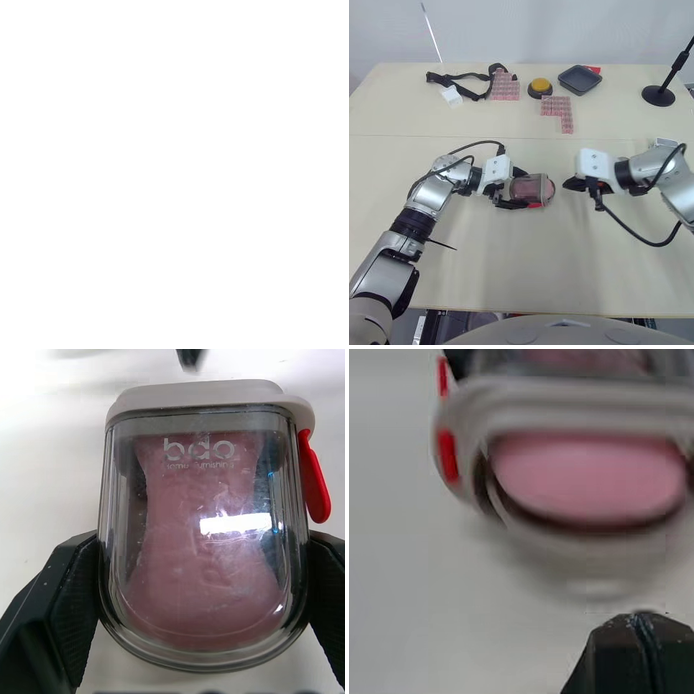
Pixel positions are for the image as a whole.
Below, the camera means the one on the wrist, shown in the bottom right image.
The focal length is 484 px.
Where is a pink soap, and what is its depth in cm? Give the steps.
Position in the image: (586, 478)
Endpoints: (495, 477), (685, 482)
Size in pixels = sqrt((685 - 495)**2 + (482 - 477)**2) = 190 px
Real size ~ 4.8 cm
Distance = focal length * real size / size in pixels = 484 * 4.8 / 190 = 12.2 cm
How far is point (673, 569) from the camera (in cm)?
15.7
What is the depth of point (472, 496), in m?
0.13
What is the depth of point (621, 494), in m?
0.12
